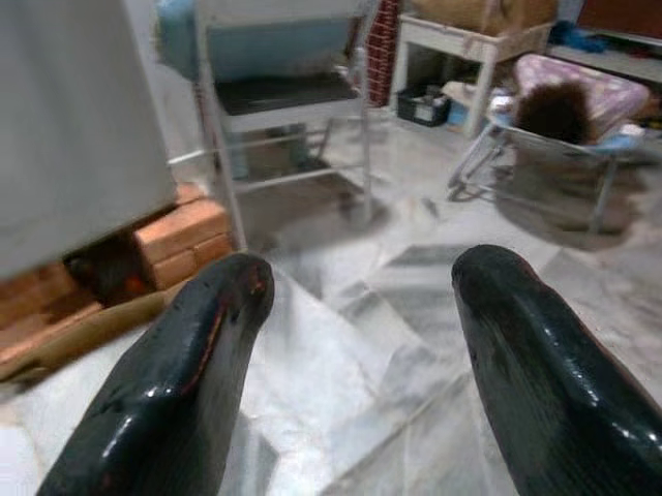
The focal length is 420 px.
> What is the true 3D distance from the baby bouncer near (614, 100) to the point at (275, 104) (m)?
0.958m
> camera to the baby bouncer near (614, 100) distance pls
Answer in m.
1.188m
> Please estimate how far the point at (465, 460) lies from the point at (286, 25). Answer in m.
0.966m
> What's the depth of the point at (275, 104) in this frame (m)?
1.012m
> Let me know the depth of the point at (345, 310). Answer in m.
1.013m
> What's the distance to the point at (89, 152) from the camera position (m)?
0.806m
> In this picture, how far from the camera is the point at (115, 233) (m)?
0.904m
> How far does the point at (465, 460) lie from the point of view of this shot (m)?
0.761m
